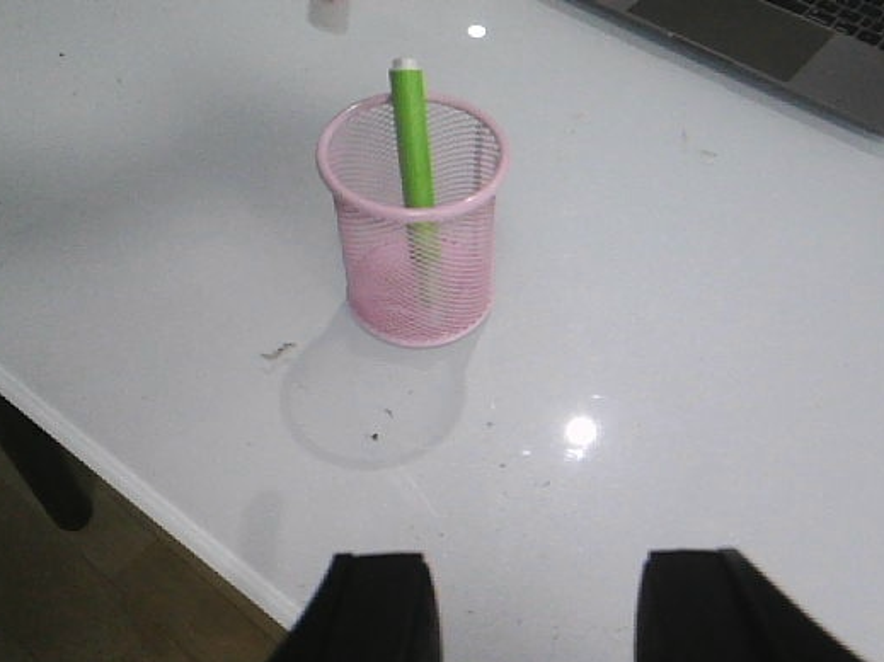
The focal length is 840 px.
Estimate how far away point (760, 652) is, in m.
0.091
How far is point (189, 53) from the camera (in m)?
0.590
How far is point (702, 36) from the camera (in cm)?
62.6
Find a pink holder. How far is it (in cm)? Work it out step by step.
Pixel: (418, 264)
Opposite edges: (338, 220), (493, 220)
Apparent size = 493 - 338 = 155 px
Real size: about 7.2 cm
Distance = focal length * real size / apparent size = 840 * 7.2 / 155 = 39.0 cm
